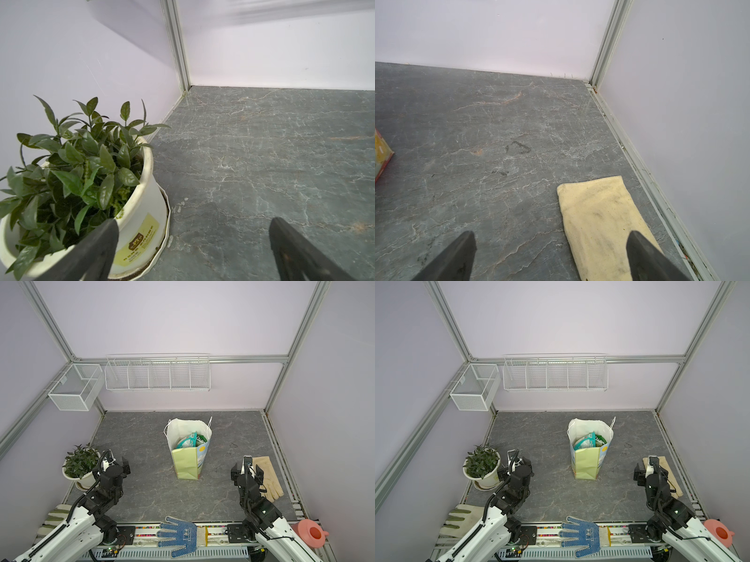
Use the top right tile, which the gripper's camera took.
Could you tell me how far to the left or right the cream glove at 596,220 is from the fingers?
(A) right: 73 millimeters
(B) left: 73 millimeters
(A) right: 73 millimeters
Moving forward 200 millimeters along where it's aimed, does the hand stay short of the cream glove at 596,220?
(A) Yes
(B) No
(B) No
